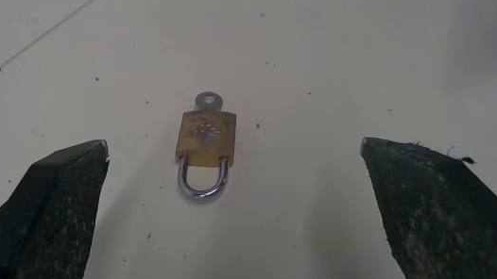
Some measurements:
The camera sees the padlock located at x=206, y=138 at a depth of 15.5 centimetres.
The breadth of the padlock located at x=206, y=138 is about 2.3 centimetres.
